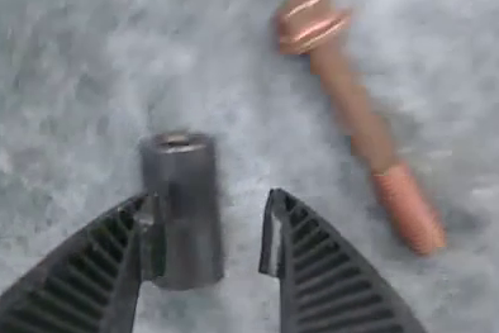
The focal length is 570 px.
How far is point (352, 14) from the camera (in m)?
0.14
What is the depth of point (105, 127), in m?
0.13
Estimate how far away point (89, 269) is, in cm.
10.0
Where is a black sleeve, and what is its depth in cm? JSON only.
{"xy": [181, 208], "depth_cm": 12.7}
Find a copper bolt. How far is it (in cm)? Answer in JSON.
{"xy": [357, 119], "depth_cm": 13.8}
